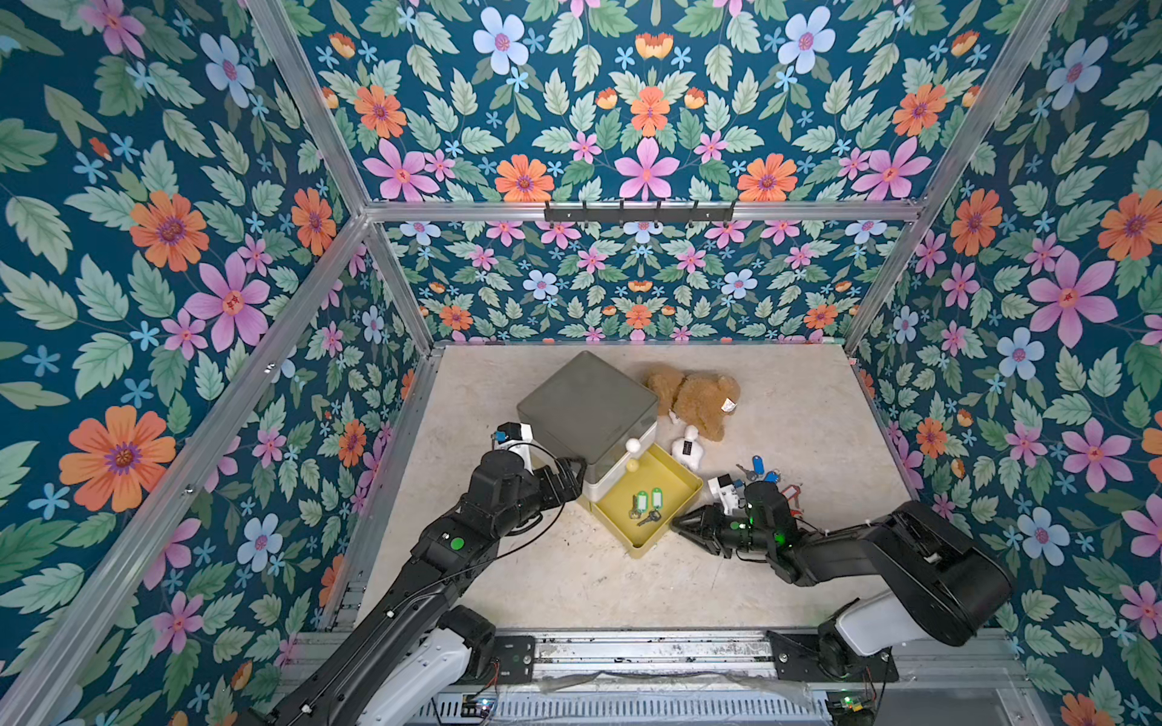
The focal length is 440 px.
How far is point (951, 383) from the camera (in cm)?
90.6
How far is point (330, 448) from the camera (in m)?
0.89
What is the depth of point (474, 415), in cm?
107.9
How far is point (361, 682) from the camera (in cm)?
43.3
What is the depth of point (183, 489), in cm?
54.5
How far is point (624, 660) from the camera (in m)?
0.77
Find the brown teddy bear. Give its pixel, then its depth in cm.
(700, 400), 97.0 cm
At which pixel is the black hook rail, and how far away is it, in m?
(586, 215), 0.940 m
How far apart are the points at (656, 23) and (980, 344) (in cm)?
81.0
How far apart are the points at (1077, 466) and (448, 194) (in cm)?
120.2
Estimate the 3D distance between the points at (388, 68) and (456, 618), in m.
0.91
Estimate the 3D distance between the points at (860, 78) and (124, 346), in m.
1.14
